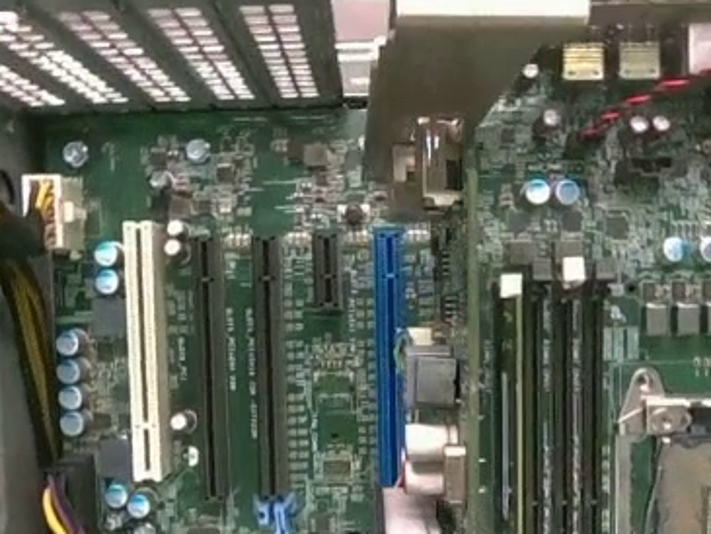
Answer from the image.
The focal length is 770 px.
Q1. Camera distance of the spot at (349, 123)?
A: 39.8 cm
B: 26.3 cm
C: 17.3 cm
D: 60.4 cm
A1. B

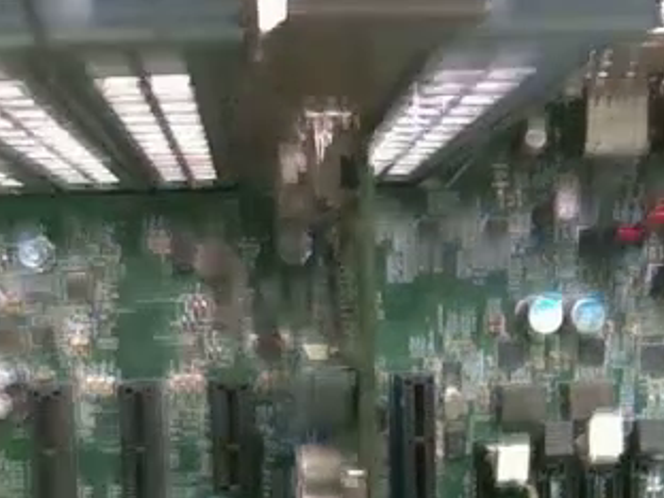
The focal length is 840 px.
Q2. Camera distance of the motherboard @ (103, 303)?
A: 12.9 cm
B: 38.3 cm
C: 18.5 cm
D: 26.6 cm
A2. C

